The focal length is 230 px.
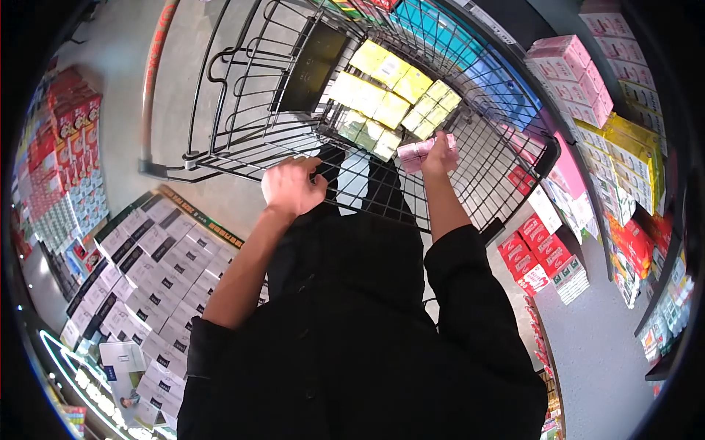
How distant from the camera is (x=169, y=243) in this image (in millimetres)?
1082

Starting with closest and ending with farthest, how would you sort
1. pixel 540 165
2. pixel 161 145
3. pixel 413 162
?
pixel 540 165
pixel 413 162
pixel 161 145

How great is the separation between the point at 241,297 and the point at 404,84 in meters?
0.541

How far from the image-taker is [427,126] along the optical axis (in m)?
0.493

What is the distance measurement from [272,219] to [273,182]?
0.063 metres

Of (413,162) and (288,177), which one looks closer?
(288,177)

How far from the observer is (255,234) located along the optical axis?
31.9 centimetres

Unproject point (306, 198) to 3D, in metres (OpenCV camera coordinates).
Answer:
(-0.078, -0.040, 0.359)

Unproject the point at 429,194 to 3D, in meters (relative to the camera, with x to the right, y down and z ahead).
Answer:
(0.146, -0.056, 0.424)

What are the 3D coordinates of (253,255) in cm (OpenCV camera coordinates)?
(-14.5, 4.6, 29.9)

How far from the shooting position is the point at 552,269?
2.646 feet

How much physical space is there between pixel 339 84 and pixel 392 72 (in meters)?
0.136

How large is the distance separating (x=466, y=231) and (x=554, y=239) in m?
1.076

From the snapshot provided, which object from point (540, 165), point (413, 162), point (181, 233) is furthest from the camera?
point (181, 233)

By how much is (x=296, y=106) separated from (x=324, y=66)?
0.115 meters

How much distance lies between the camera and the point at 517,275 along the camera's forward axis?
1010 mm

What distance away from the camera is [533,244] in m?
0.983

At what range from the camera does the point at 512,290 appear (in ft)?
4.464

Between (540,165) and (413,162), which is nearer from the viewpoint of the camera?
(540,165)

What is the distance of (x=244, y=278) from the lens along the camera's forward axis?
0.273 meters

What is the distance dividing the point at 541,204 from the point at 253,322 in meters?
1.182

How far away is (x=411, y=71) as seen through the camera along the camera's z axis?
43.3 cm
